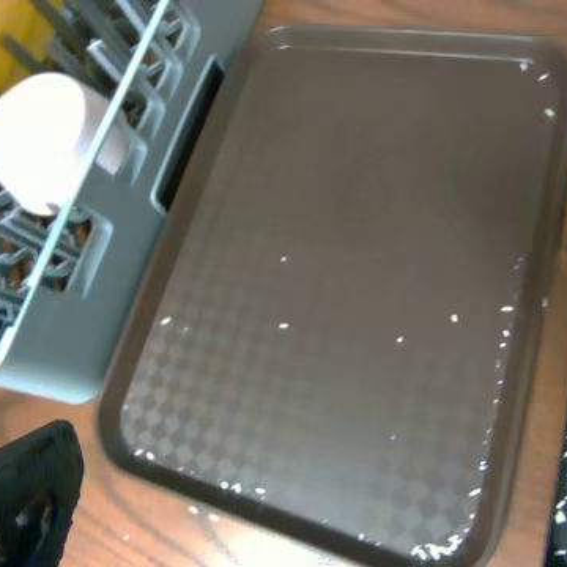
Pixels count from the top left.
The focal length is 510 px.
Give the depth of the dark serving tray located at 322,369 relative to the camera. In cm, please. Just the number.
37.0
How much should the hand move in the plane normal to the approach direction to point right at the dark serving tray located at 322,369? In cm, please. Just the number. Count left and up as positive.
[0.5, -14.0]
